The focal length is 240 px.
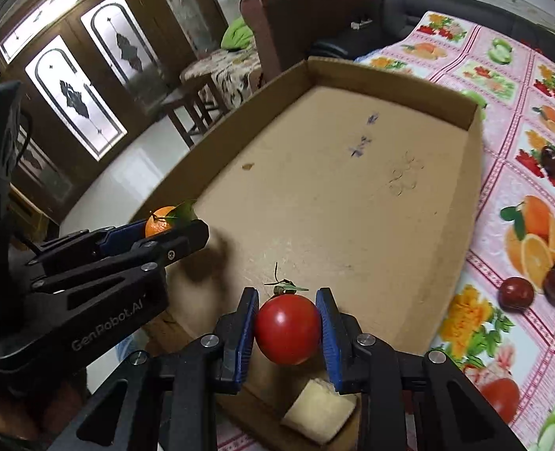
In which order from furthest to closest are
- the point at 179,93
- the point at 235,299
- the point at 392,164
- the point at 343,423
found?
the point at 179,93 → the point at 392,164 → the point at 235,299 → the point at 343,423

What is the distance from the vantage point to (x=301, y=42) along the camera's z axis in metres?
1.031

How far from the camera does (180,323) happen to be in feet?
0.507

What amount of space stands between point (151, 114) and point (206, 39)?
3.863 feet

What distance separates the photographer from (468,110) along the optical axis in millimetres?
160

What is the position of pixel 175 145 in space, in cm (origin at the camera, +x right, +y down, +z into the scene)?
(-91.6, -72.4, 197.4)

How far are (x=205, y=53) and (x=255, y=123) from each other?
3117 millimetres

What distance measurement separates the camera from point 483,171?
0.152m

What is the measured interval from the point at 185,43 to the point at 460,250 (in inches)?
127.68

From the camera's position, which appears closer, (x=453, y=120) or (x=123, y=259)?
(x=123, y=259)

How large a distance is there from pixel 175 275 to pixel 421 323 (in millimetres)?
171

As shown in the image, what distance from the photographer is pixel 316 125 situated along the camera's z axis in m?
0.221

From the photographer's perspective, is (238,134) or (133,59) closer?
(238,134)

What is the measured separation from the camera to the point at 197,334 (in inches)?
5.78

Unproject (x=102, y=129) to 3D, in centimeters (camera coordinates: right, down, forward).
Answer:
(-201.5, -111.1, 209.3)

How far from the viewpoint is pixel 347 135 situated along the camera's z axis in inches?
7.99

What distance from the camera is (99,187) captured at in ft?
7.177

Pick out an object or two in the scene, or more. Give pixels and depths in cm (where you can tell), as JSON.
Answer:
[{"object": "pale yellow block", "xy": [318, 413], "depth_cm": 8.5}, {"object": "fruit-print tablecloth", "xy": [523, 181]}, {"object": "mandarin", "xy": [159, 226], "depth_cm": 13.9}, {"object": "red tomato", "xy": [287, 330], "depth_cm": 9.2}]
